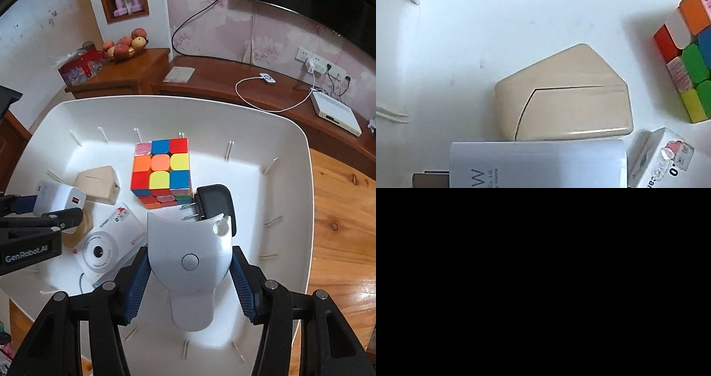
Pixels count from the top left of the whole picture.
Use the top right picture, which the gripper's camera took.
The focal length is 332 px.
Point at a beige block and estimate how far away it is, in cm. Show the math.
Position in the image: (562, 95)
Edges: (494, 98), (627, 87)
Size in pixels = √((627 - 494)² + (98 - 87)²) = 133 px
Physical size ≈ 5.8 cm
Depth = focal length · physical size / size in pixels = 332 · 5.8 / 133 = 14.5 cm
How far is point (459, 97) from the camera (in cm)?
16.1
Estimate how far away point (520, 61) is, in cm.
16.5
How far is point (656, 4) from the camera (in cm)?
17.2
